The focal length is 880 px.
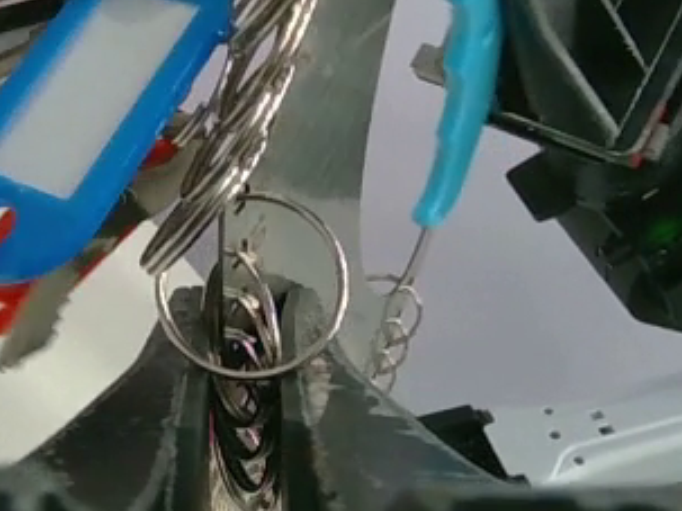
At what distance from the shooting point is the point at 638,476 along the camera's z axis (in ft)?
1.662

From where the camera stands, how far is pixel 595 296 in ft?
2.567

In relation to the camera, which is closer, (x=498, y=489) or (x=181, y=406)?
(x=498, y=489)

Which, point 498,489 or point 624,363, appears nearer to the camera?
point 498,489

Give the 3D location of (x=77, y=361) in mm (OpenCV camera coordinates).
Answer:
(-156, 63, 514)

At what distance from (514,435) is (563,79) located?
32.6 cm

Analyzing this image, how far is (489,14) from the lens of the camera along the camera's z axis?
0.639 feet

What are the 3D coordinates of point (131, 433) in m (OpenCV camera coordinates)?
(-0.020, 0.017, 0.085)

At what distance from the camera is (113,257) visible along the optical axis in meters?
0.636

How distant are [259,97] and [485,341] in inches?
27.95

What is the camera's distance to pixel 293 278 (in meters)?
0.132

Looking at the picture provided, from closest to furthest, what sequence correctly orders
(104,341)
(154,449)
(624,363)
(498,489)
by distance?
(498,489) < (154,449) < (104,341) < (624,363)

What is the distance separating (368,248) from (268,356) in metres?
0.679

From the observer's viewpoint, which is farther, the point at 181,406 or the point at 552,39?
the point at 552,39

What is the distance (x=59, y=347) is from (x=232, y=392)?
425 millimetres

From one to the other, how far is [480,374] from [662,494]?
2.601 feet

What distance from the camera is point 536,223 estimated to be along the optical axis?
76.7cm

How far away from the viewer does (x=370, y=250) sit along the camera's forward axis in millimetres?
792

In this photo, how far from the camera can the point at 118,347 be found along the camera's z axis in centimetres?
56.2

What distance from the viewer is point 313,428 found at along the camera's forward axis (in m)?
0.088

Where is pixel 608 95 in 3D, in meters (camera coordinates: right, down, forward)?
(0.072, -0.043, 0.241)

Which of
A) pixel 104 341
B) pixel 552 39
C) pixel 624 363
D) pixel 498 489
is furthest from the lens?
pixel 624 363

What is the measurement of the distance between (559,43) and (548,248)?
0.572 metres
